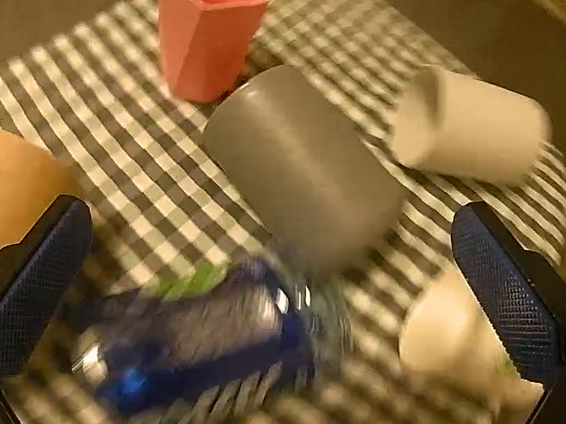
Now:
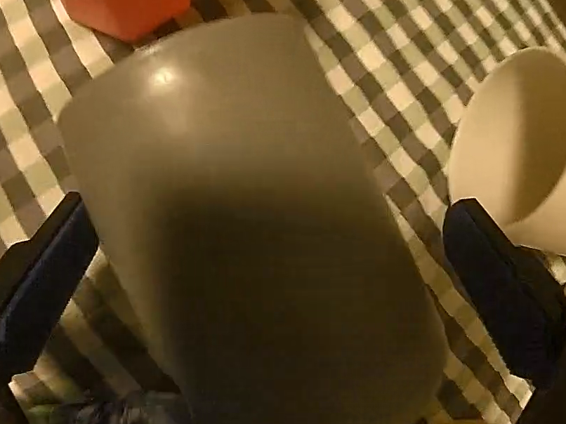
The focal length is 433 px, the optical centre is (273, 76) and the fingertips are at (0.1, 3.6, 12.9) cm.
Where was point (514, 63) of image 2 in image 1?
[416, 81]
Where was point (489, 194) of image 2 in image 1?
[415, 155]
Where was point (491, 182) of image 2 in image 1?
[418, 150]
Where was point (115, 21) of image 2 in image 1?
[203, 93]
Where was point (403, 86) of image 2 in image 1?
[355, 108]
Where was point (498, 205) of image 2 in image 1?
[419, 158]
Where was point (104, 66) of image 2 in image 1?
[197, 116]
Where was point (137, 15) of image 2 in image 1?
[214, 89]
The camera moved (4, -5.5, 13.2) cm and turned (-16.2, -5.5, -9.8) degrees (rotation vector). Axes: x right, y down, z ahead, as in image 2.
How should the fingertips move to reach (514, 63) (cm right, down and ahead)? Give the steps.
Match in image 1: (416, 81)
Lens distortion: large, but it has little effect on this depth
Corrected for the turn = (416, 81) rotated by (16.2, 5.5, 9.8) degrees = (477, -16)
Shift in y = -16 − 63 = -79 px
Pixels from centre = -16 − 76 = -92 px
Depth = (focal length × move down − pixels from centre × move ahead) / shift = (433 × (-5.5) − (-92) × 13.2) / (-79) = (-2381.5 − (-1214.4)) / (-79) = -1167.1 / (-79) = 14.8 cm
Right of the camera ≈ 9.3 cm
Down from the camera ≈ -0.5 cm
Offset = (right, down, depth) − fingertips = (9.3, -0.5, 14.8) − (0.1, 3.6, 12.9) = (9.2, -4.1, 1.9) cm
Between the fingers? no
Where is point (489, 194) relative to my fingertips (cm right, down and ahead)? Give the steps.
Match in image 1: (415, 155)
Lens distortion: large, but it has little effect on this depth
Corrected for the turn = (415, 155) rotated by (16.2, 5.5, 9.8) degrees = (454, 60)
Shift in y = 60 − 194 = -134 px
Pixels from centre = 60 − 76 = -16 px
Depth = (focal length × move down − pixels from centre × move ahead) / shift = (433 × (-5.5) − (-16) × 13.2) / (-134) = (-2381.5 − (-211.2)) / (-134) = -2170.3 / (-134) = 16.2 cm
Right of the camera ≈ 9.1 cm
Down from the camera ≈ 5.0 cm
Offset = (right, down, depth) − fingertips = (9.1, 5.0, 16.2) − (0.1, 3.6, 12.9) = (9.0, 1.4, 3.3) cm
Between the fingers? no
